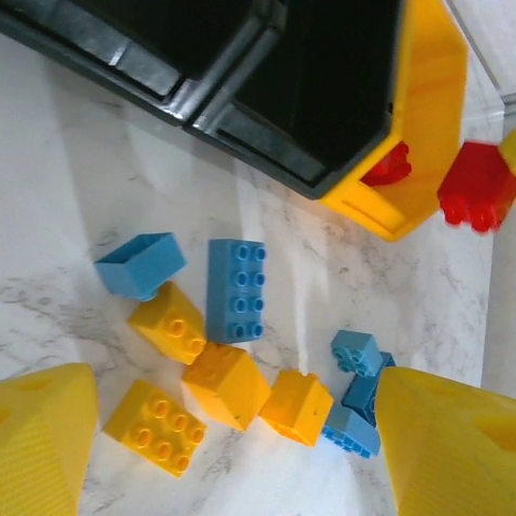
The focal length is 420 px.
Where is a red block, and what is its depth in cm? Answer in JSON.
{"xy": [476, 194], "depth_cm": 23.1}
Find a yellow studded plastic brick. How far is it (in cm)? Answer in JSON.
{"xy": [149, 421], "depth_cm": 21.6}
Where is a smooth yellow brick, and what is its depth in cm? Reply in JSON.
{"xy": [297, 407], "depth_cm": 28.5}
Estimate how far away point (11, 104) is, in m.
0.189
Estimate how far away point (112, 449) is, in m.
0.223
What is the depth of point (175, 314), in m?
0.216
